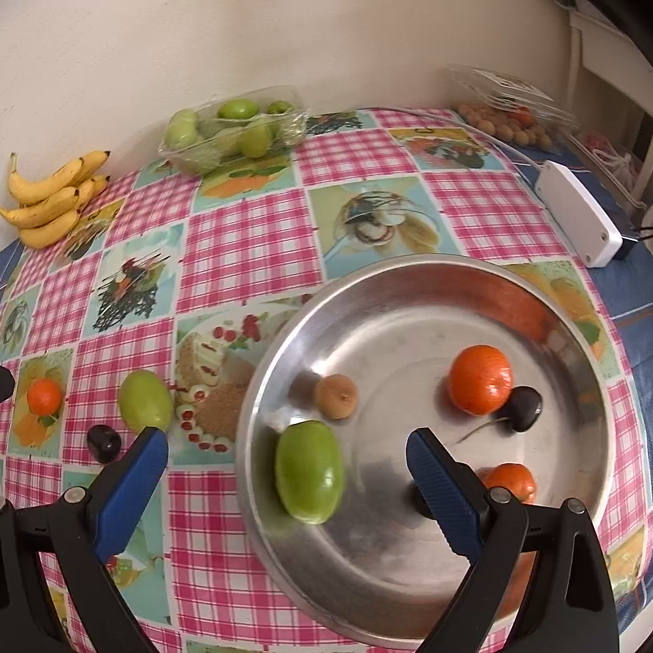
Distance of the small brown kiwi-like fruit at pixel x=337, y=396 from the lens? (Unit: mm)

165 mm.

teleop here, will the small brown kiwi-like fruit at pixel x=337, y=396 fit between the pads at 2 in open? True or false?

True.

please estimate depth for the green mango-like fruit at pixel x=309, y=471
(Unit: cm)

14 cm.

